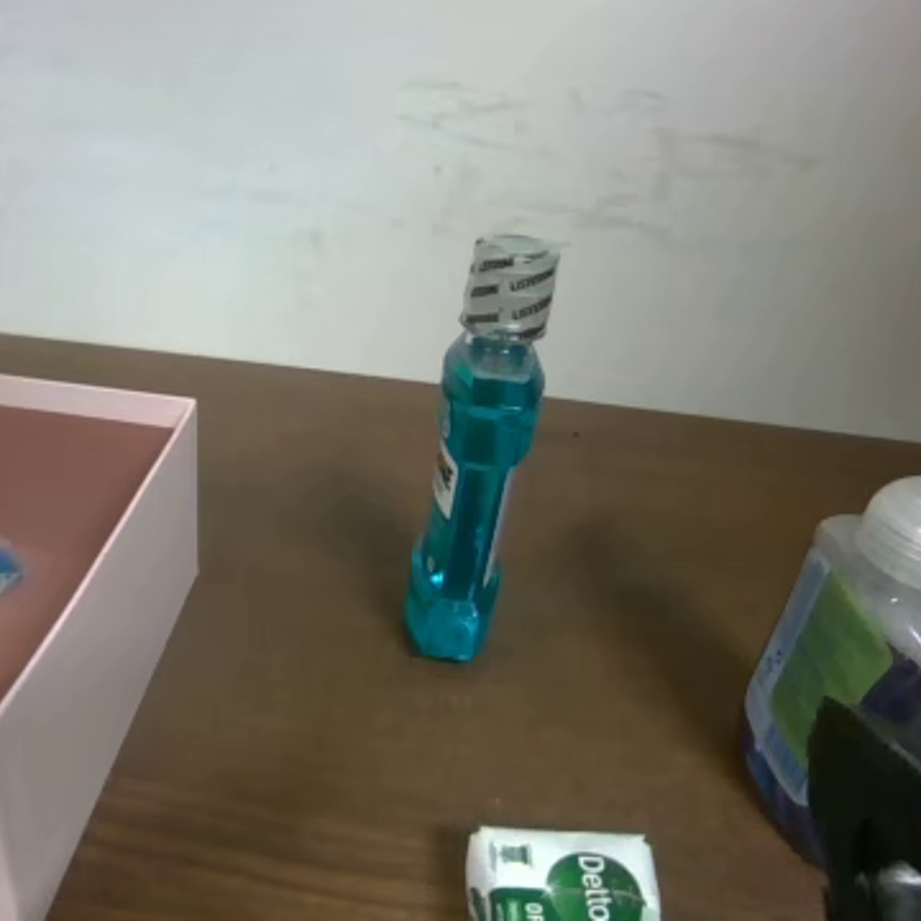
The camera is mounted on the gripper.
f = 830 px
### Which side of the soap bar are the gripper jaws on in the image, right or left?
left

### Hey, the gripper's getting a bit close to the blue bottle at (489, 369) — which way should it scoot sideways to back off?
left

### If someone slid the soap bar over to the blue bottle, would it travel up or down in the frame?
up

